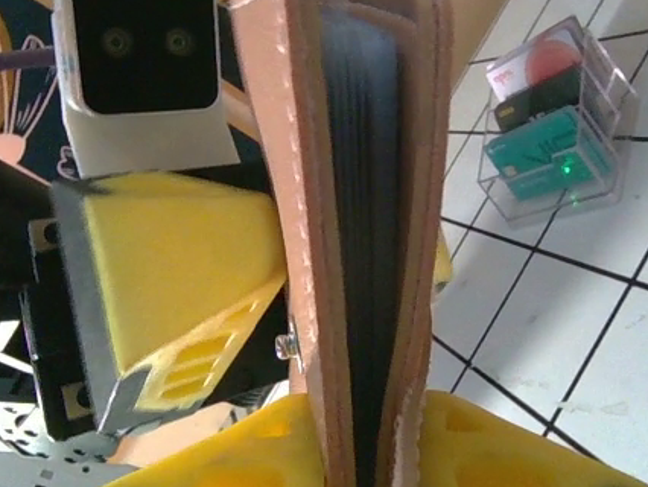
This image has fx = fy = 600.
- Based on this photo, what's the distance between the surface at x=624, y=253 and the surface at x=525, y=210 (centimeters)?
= 11.8
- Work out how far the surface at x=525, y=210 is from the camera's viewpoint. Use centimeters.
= 48.2
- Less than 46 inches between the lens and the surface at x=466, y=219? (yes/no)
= Yes.
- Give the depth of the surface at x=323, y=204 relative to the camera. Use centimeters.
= 6.1
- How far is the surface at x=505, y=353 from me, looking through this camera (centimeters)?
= 42.3
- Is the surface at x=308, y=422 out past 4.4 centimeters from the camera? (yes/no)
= Yes.
